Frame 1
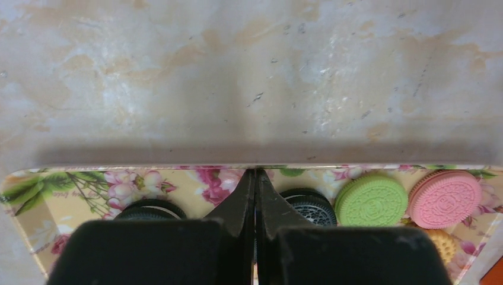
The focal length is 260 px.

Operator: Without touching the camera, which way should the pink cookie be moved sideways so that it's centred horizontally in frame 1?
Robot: Left
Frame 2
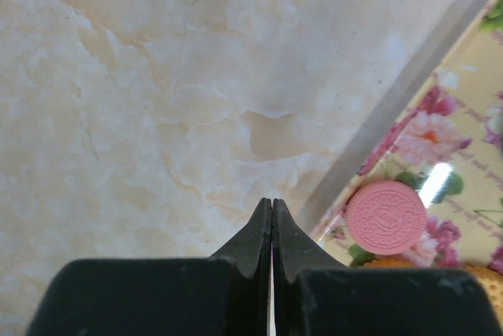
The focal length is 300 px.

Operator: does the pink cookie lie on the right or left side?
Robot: Right
